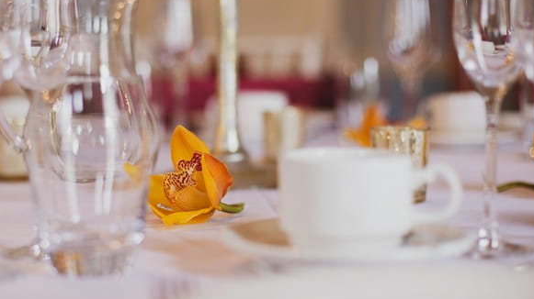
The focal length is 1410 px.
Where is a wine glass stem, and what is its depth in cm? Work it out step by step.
Location: (490, 178)
Endpoints: (486, 253), (492, 95)
Apparent span = √((492 - 486)² + (253 - 95)²) = 158 px
Physical span ≈ 10.2 cm
Distance = focal length × physical span / apparent span = 1410 × 10.2 / 158 = 91.0 cm
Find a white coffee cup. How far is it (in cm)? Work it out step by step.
Location: (356, 197)
Endpoints: (280, 197), (460, 195)
Apparent span = √((460 - 280)² + (197 - 195)²) = 180 px
Physical span ≈ 10.5 cm
Distance = focal length × physical span / apparent span = 1410 × 10.5 / 180 = 82.2 cm
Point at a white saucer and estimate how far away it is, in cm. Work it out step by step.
Location: (408, 251)
Endpoints: (224, 242), (471, 246)
Apparent span = √((471 - 224)² + (246 - 242)²) = 247 px
Physical span ≈ 14.8 cm
Distance = focal length × physical span / apparent span = 1410 × 14.8 / 247 = 84.5 cm
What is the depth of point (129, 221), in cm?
83.7
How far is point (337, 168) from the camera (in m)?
0.819
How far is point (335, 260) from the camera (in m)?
0.815
